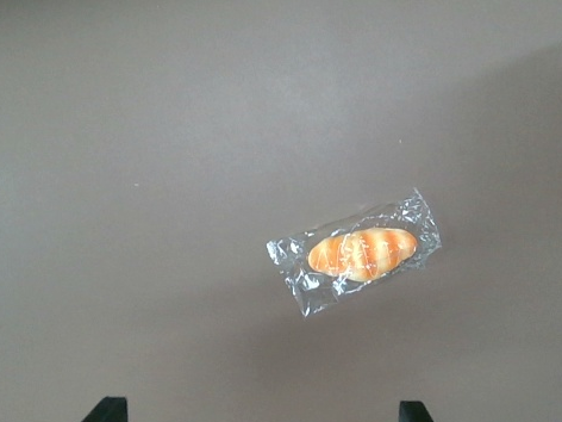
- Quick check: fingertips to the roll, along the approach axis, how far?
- 39.3 cm.
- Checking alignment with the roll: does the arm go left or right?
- Right.
